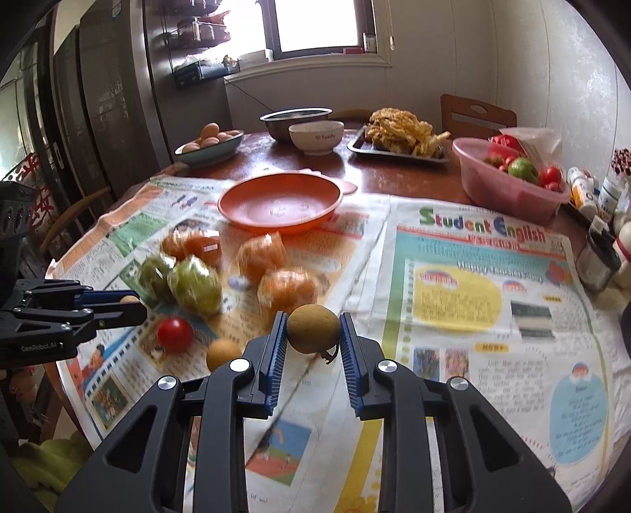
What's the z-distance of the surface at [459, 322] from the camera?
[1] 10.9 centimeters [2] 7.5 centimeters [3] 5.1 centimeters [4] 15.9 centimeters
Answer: 4
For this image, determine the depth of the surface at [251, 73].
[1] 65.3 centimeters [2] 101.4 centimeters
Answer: 2
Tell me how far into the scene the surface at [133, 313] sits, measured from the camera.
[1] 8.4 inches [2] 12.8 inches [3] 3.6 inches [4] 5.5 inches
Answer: 4
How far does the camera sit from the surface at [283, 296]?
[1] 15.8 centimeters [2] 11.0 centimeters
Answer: 1
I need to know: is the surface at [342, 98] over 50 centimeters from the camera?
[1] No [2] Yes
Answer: 2
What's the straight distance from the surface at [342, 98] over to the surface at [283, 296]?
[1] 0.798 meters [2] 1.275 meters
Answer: 2
